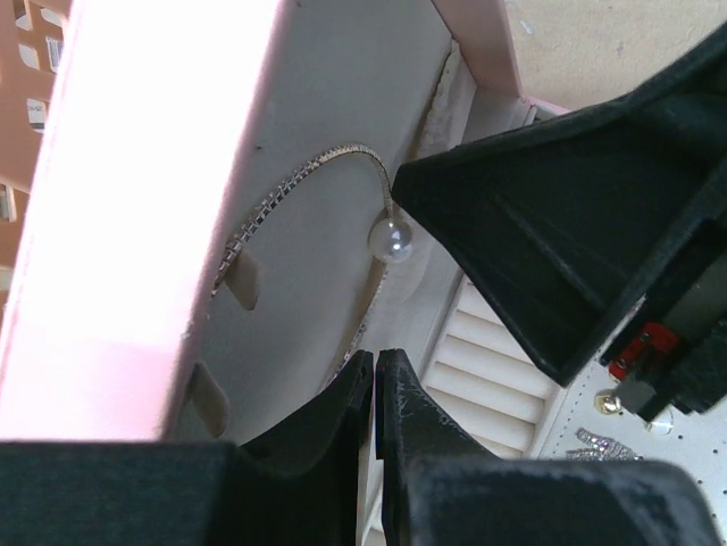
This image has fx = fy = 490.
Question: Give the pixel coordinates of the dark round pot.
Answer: I can't find the dark round pot in this picture.

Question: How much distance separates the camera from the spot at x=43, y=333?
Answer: 7.4 centimeters.

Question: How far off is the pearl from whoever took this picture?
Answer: 16.8 centimeters.

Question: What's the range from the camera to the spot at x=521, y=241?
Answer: 12.8 centimeters.

